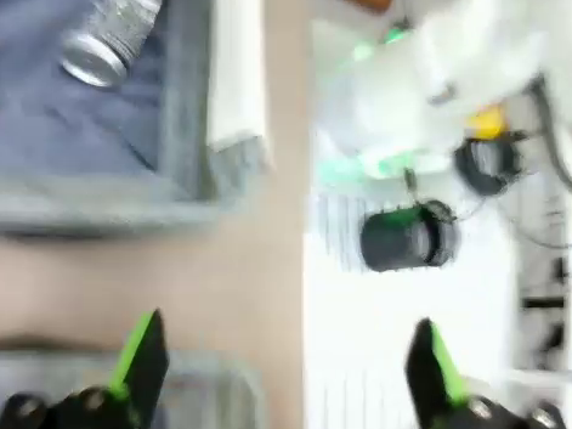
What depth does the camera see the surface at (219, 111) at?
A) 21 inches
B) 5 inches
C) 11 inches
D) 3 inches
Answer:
C
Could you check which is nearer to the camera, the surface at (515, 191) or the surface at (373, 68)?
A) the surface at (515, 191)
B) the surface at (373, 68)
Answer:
B
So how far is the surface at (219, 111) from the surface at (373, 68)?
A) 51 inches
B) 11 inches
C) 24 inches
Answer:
B
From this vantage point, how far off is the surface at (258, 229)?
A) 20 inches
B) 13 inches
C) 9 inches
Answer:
B
